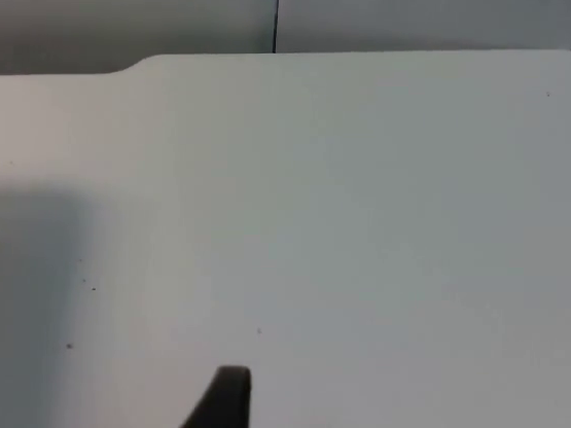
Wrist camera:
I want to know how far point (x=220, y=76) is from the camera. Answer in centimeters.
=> roughly 63.3 centimeters
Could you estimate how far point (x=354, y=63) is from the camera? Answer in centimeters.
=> roughly 66.1 centimeters
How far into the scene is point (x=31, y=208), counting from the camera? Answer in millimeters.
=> roughly 514 millimeters
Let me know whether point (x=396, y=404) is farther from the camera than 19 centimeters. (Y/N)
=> Y
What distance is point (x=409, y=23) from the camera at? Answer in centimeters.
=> roughly 68.3 centimeters
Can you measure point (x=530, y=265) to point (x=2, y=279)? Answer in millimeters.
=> roughly 414 millimeters
